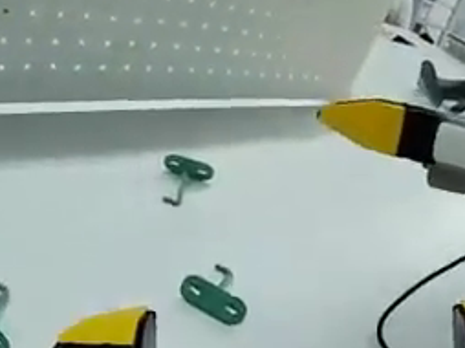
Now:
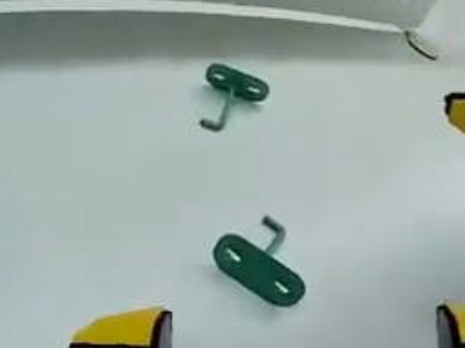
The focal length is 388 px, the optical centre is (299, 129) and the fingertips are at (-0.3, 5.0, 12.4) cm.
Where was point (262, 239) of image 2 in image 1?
[215, 278]
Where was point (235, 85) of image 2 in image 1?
[187, 169]
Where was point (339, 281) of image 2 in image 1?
[276, 306]
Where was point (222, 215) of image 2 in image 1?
[184, 263]
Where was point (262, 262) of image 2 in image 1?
[216, 294]
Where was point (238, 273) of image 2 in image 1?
[199, 303]
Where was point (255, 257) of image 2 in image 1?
[210, 290]
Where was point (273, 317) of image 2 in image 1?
[227, 334]
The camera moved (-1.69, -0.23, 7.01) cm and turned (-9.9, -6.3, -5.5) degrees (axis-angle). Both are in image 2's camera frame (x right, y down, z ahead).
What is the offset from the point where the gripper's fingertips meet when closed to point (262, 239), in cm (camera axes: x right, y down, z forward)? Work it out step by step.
Match in image 1: (215, 278)
Lens distortion: too large to triangulate
Depth by eye ≈ 19.2 cm
Right of the camera ≈ -1.9 cm
Down from the camera ≈ 5.6 cm
From the fingertips = (right, down, depth) - fingertips = (-1.9, 5.6, 19.2) - (-0.3, 5.0, 12.4) = (-1.6, 0.6, 6.8) cm
Between the fingers? no
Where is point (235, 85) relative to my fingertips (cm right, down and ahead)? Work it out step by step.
Match in image 1: (187, 169)
Lens distortion: small
Without the rotation = (187, 169) rotated by (9.9, 6.3, 5.5) degrees = (232, 93)
Shift in y = 93 - 85 = 8 px, too small to triangulate
Depth by eye ≈ 25.5 cm
Right of the camera = (x - centre x) * depth / focal length = (235 - 299) * 25.5 / 388 = -4.2 cm
Down from the camera = (y - centre y) * depth / focal length = (85 - 129) * 25.5 / 388 = -2.9 cm
From the fingertips = (right, down, depth) - fingertips = (-4.2, -2.9, 25.5) - (-0.3, 5.0, 12.4) = (-3.9, -7.9, 13.1) cm
Between the fingers? no
